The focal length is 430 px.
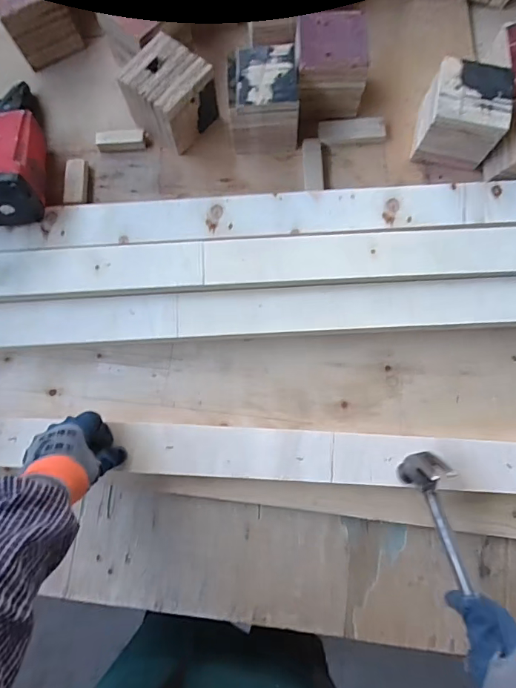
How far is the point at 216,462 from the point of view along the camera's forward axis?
0.51 m

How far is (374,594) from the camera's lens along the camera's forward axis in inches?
20.50

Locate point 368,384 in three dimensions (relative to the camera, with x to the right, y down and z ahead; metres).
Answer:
(0.141, 0.051, 0.552)

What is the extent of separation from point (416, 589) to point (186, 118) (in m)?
0.66

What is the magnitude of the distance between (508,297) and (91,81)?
0.67 metres

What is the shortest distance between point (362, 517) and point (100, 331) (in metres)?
0.40

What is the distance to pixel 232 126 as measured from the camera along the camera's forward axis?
1.860 ft

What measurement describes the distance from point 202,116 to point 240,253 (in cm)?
21.9

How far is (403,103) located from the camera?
0.63m

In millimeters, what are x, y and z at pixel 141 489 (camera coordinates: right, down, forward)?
(-146, 182, 543)

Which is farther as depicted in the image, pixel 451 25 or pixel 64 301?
pixel 451 25

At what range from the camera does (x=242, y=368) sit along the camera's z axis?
559 mm

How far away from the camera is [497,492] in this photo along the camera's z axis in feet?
1.67

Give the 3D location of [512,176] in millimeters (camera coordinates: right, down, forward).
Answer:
(322, -211, 548)

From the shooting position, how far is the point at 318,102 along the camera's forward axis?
1.952 feet

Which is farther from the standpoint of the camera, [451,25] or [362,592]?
[451,25]

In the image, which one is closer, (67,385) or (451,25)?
(67,385)

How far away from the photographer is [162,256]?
0.55 metres

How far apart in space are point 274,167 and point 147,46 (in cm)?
22.0

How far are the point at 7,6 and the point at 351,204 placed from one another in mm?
535

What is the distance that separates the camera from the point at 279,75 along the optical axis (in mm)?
542
